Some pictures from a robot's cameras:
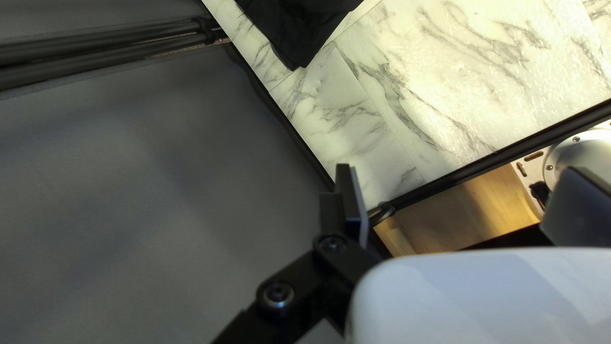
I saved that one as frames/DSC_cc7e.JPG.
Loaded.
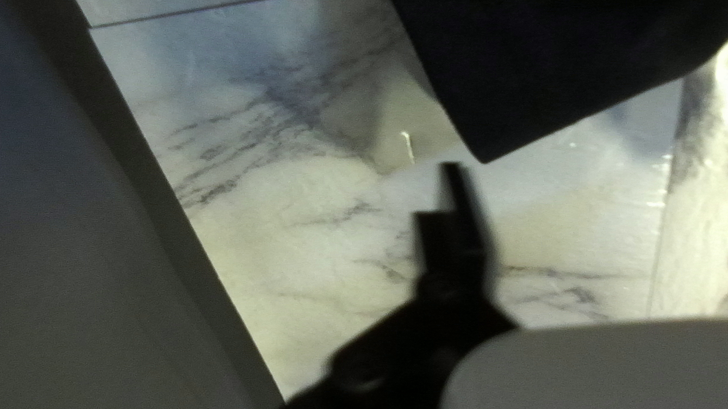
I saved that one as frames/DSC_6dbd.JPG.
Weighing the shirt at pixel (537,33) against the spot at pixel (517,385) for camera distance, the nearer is the spot at pixel (517,385).
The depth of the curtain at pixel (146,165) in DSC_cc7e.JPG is 17.3 in.
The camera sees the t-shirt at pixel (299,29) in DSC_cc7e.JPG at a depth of 22.7 in.
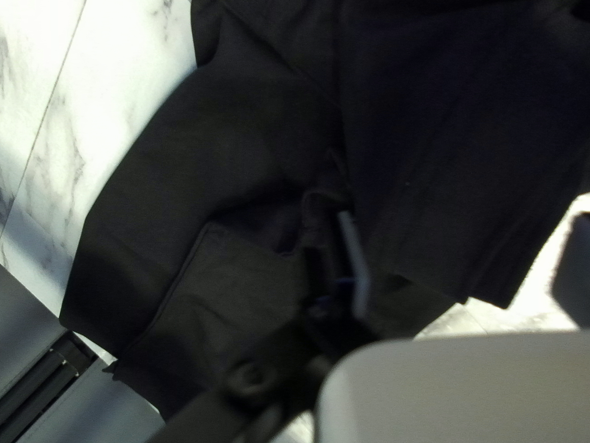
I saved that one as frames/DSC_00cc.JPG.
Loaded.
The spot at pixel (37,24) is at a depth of 11.3 in.
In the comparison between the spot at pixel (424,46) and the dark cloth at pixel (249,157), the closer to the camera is the spot at pixel (424,46).
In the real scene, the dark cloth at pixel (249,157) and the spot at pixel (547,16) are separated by 5.9 in, point to point.
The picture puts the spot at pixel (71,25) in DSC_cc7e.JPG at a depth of 17.8 in.
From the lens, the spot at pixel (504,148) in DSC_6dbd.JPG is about 5.9 in away.
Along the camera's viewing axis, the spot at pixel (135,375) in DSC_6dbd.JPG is 8.0 in out.
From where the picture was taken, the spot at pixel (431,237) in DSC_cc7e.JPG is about 27.7 in away.
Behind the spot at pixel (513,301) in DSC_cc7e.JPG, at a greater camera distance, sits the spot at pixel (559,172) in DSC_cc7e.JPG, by 2.7 in.
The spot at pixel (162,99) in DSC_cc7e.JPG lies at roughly 20.0 in from the camera.
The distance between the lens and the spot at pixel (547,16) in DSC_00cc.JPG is 5.9 in.
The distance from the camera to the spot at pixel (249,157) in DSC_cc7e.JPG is 22.9 in.
